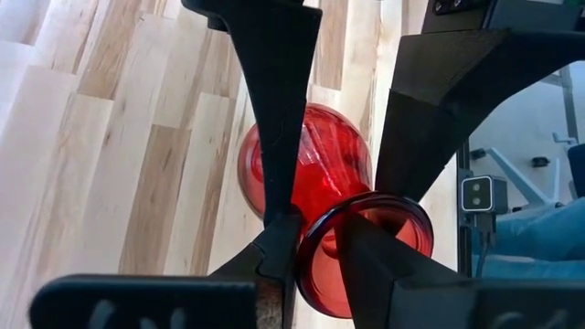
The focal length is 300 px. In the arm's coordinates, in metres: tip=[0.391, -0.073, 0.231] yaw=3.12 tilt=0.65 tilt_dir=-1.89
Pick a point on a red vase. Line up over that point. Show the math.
Red vase: at (334, 165)
Going straight down, the gripper lands at: (257, 239)
Offset right in the image ≈ 0.007 m
Offset up in the image ≈ 0.021 m
Image right, in the arm's axes = (cos(yaw), sin(yaw)) = (cos(3.12), sin(3.12)) = (-1.000, 0.022)
Image up, in the arm's axes = (-sin(yaw), cos(yaw)) = (-0.022, -1.000)
Move = offset right × image right + offset up × image up = 0.007 × (-1.000, 0.022) + 0.021 × (-0.022, -1.000) = (-0.007, -0.021) m
New position = tip + move = (0.391, -0.073) + (-0.007, -0.021) = (0.384, -0.094) m
Length of the move = √((-0.007)² + (-0.021)²) = 0.022 m
Lined up before moving (within 0.02 m)? 0.022 ≥ 0.02, so no
